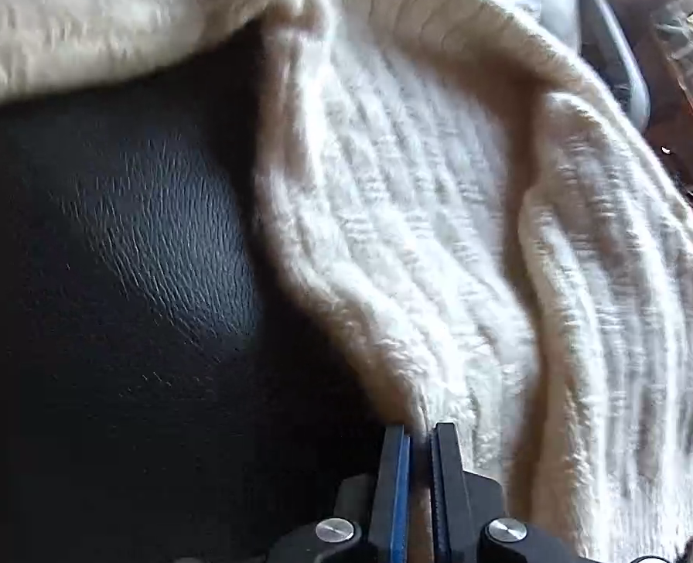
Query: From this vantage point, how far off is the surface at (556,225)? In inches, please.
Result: 7.6 in, roughly.
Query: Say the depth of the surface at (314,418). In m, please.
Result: About 0.126 m.
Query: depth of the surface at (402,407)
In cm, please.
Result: I'd say 12.7 cm.
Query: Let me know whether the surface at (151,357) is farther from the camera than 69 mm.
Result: Yes
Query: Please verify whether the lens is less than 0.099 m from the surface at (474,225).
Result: No
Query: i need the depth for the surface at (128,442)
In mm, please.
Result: The surface at (128,442) sits about 100 mm away.
